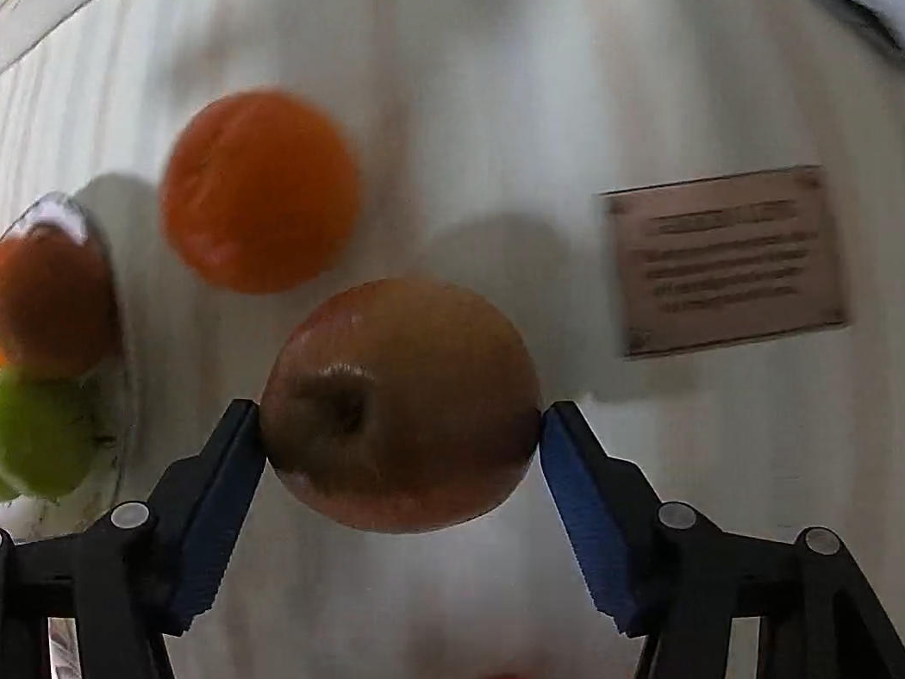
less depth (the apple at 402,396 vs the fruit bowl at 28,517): the apple
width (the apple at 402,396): 0.056 m
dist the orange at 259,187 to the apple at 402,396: 0.072 m
